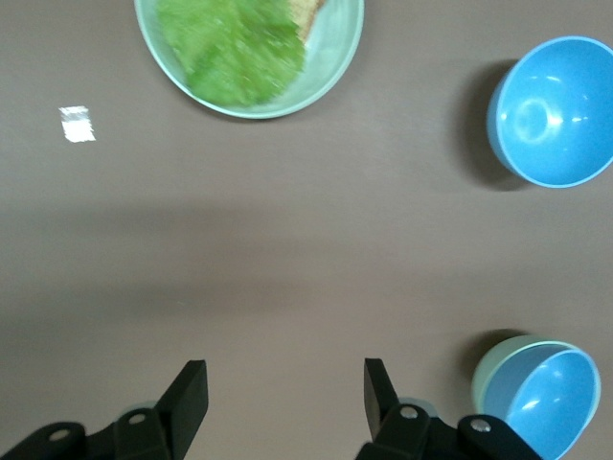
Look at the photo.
- pixel of the sky-blue bowl: (539, 398)
- z offset the spot at (388, 280) from the plate at (339, 59): 6 cm
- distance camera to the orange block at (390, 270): no orange block in this image
